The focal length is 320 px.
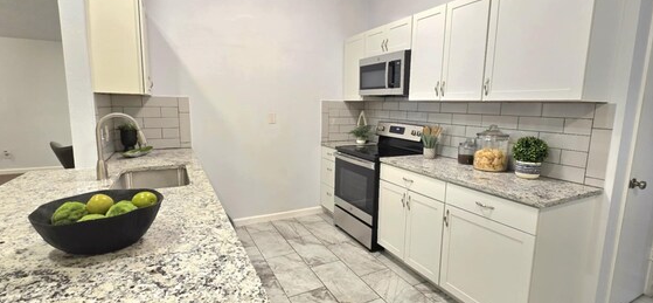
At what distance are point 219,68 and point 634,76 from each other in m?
3.07

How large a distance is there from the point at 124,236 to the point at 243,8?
275cm

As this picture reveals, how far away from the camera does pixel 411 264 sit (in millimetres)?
2369

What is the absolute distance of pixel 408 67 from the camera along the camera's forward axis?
2.66 m

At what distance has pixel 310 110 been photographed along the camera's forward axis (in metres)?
3.54

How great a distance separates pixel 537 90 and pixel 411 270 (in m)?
1.56

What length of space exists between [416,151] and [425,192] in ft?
2.81

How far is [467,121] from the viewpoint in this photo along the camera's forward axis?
2.56 m

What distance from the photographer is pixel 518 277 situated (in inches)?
64.4

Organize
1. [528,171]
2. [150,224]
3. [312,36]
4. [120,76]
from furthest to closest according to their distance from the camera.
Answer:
[312,36] → [120,76] → [528,171] → [150,224]

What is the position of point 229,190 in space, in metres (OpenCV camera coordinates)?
(-1.00, 0.40, 3.32)

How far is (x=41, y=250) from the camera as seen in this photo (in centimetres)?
91

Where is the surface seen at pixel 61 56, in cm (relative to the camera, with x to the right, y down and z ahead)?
(-491, -176, 600)

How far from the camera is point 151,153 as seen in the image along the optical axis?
2694mm

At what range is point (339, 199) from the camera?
10.7 feet

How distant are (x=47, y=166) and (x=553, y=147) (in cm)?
773

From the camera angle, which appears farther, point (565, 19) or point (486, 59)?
point (486, 59)

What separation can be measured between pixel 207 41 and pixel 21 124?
508cm

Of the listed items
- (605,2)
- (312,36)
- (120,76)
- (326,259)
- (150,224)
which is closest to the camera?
(150,224)

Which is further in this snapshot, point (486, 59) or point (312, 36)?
point (312, 36)

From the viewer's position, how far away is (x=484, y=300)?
71.9 inches

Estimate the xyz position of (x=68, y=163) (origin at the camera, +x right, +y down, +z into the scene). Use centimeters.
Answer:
(-257, 11, 324)

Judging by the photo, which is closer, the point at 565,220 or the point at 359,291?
the point at 565,220
